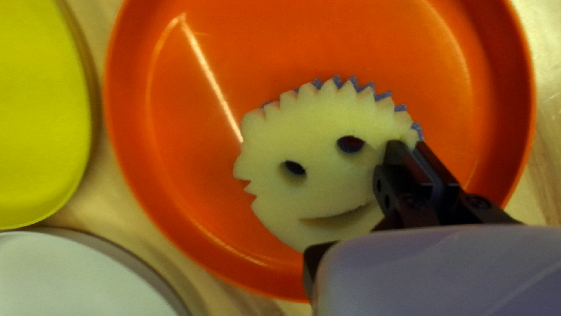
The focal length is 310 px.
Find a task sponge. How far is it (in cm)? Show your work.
Pixel: (316, 181)
Edge pixels: (252, 202), (410, 116)
Apparent size = sqrt((410 - 252)**2 + (202 - 116)**2) = 180 px
Real size ~ 9.6 cm
Distance from the camera = focal length * real size / apparent size = 310 * 9.6 / 180 = 16.5 cm
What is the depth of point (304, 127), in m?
0.154
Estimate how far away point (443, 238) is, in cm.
7.7
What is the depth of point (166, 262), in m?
0.277
